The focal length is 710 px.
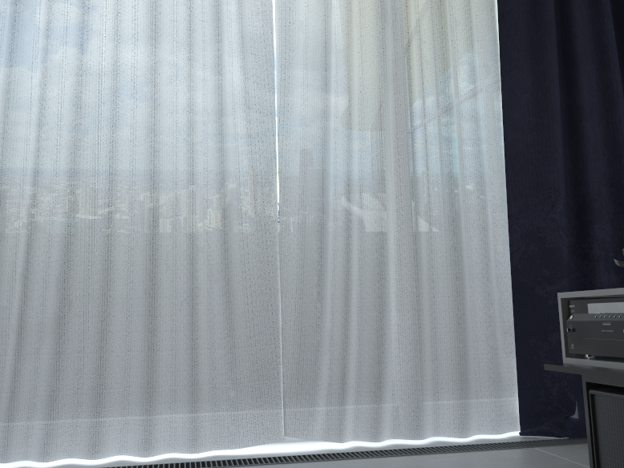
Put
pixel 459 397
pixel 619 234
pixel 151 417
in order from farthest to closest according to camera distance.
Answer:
1. pixel 619 234
2. pixel 459 397
3. pixel 151 417

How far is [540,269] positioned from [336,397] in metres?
0.93

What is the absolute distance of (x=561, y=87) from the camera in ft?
9.54

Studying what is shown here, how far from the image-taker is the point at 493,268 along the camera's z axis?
2756 millimetres

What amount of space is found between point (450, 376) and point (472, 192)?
0.71 metres

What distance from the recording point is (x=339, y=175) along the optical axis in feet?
8.78

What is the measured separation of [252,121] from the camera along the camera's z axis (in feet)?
8.57

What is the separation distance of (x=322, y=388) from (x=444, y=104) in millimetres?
1167

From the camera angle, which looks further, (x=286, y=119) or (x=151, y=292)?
(x=286, y=119)

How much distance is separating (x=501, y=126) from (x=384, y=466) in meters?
1.39

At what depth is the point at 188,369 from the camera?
2.47m

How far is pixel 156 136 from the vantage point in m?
2.51

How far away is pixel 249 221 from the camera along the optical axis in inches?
102

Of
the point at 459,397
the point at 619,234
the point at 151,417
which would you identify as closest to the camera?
the point at 151,417

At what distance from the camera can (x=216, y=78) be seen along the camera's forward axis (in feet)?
8.44

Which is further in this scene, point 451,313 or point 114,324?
point 451,313

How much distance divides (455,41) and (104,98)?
55.3 inches

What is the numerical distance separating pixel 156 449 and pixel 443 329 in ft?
3.64

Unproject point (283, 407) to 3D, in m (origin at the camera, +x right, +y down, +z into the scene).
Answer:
(-0.10, 0.61, 2.52)

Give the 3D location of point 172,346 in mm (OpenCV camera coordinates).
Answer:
(-487, 393, 2501)

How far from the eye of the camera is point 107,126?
2.52 meters

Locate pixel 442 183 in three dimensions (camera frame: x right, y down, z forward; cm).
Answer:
(50, -19, 272)
